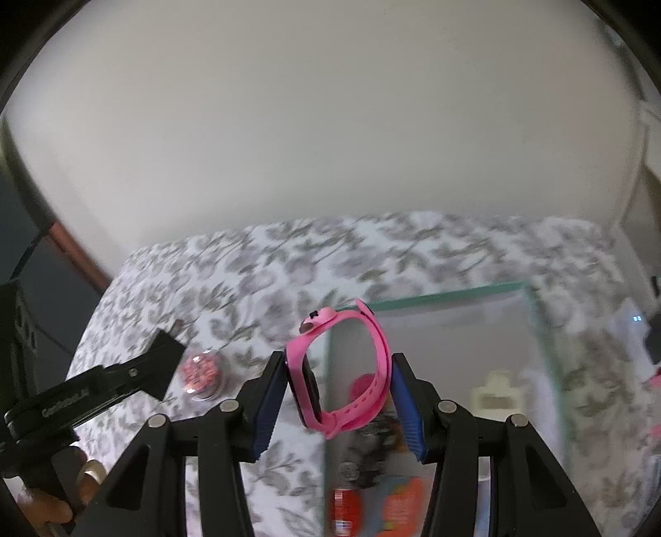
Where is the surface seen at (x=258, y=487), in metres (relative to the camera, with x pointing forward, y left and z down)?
(0.202, 0.082, 0.210)

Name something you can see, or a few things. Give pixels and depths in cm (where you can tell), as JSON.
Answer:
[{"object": "red can", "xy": [345, 504], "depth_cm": 16.2}, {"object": "pink smartwatch", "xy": [343, 367], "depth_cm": 26.5}, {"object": "pink cap", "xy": [365, 382]}]

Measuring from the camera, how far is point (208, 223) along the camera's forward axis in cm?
54.4

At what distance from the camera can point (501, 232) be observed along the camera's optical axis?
315 mm

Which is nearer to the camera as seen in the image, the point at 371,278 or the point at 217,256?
the point at 371,278

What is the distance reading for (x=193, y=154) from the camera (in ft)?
1.31

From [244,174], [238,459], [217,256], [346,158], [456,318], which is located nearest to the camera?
[238,459]

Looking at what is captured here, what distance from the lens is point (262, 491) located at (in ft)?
0.65

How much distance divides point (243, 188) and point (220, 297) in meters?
0.22

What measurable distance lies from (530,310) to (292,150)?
409 mm

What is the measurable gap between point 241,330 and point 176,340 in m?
0.18

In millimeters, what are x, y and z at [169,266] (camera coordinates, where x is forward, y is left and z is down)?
(509, 393, -58)

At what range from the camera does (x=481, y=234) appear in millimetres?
324

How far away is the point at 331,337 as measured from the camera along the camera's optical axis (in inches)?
11.32

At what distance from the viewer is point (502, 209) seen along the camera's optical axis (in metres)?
0.35

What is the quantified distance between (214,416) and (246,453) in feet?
0.05

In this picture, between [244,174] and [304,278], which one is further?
[244,174]

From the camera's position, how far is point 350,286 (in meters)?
0.33
